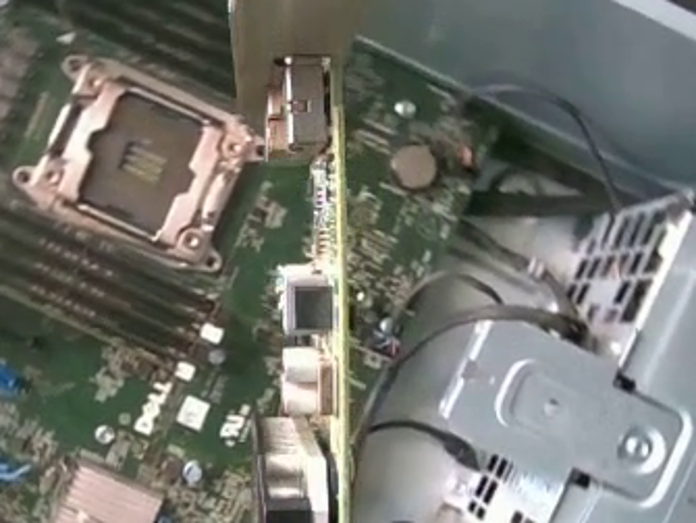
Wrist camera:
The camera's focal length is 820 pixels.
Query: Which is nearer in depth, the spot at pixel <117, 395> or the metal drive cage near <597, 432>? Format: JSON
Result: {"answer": "metal drive cage near <597, 432>"}
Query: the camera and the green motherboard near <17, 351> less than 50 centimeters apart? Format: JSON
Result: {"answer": true}
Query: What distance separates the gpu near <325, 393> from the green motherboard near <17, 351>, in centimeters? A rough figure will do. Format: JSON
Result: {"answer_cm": 26}
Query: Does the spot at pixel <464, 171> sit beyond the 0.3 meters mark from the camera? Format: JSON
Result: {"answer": true}
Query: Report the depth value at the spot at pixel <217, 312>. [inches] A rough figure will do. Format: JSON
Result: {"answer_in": 14}
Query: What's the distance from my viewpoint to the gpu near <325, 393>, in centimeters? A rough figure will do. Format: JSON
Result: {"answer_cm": 15}
